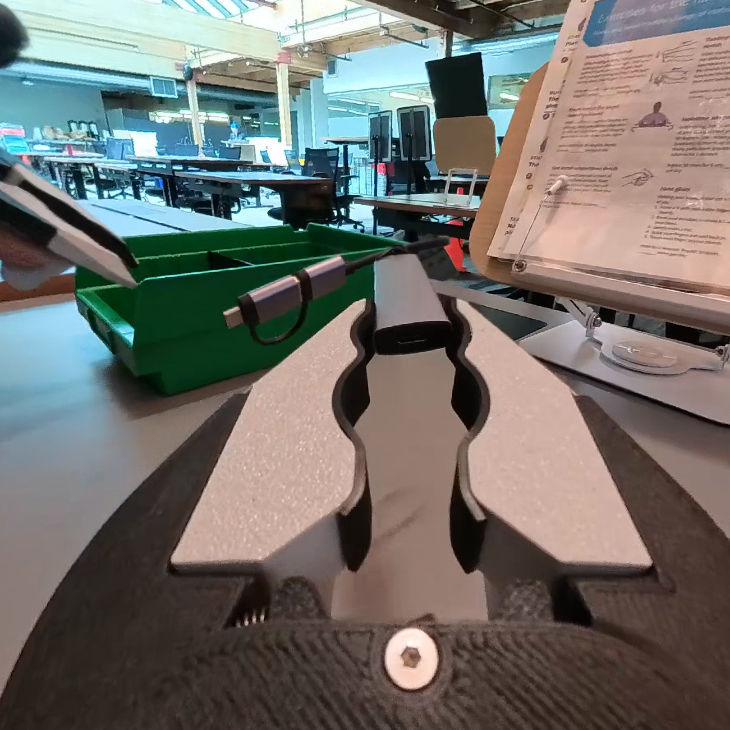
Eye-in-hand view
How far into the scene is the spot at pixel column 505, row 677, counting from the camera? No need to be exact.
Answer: Depth: 5 centimetres.
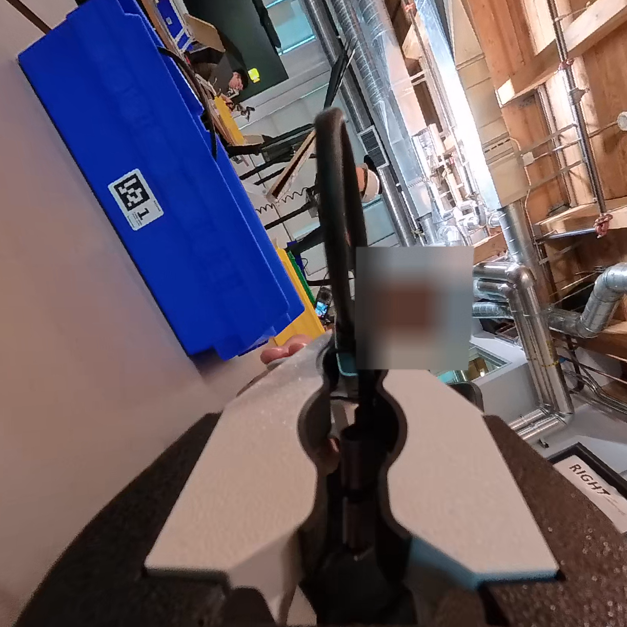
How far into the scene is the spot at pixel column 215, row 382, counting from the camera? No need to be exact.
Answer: Depth: 41 centimetres.
